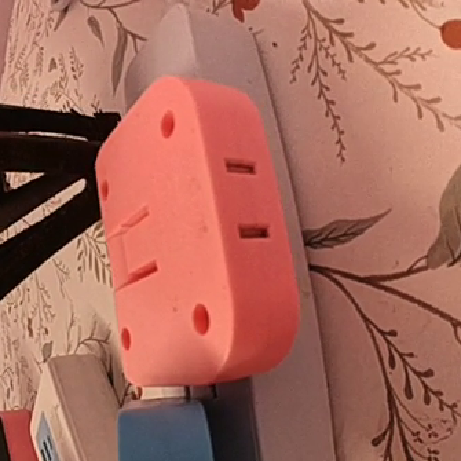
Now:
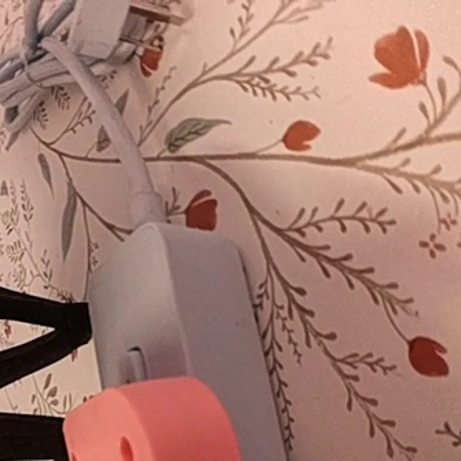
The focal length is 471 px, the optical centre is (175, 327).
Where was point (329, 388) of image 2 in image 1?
[374, 89]
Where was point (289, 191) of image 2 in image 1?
out of view
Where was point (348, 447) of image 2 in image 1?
[400, 137]
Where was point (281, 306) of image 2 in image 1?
[323, 38]
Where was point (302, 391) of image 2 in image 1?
[349, 101]
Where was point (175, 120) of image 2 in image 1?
out of view
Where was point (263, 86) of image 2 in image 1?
out of view
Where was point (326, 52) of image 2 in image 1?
out of view
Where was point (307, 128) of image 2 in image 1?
out of view
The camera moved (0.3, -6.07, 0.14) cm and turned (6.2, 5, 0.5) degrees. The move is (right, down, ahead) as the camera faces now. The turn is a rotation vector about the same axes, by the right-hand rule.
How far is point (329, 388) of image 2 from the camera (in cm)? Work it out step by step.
In image 1: (374, 89)
Lens distortion: too large to triangulate
Depth ≈ 10.4 cm
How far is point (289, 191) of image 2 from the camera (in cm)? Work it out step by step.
In image 1: out of view, so can't triangulate
Depth ≈ 11.2 cm
